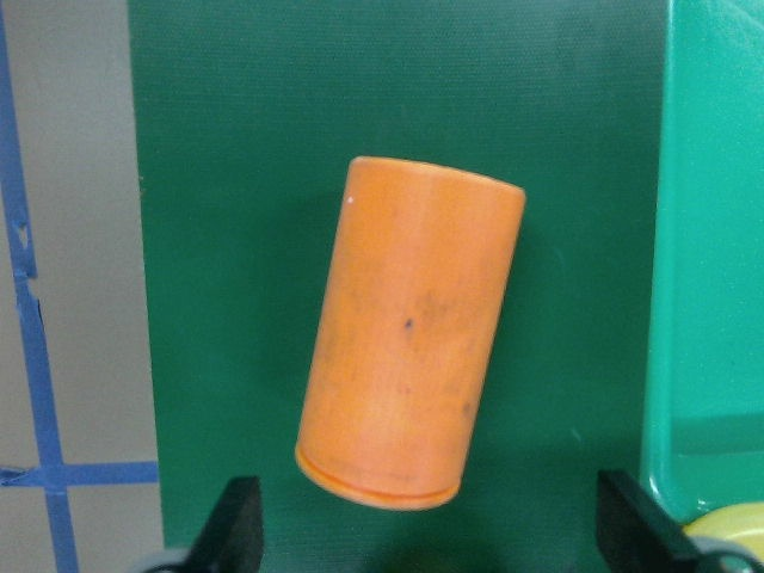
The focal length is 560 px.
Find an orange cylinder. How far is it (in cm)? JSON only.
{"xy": [425, 239], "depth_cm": 12.5}
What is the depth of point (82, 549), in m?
0.248
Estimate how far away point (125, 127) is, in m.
0.224
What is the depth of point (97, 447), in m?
0.242
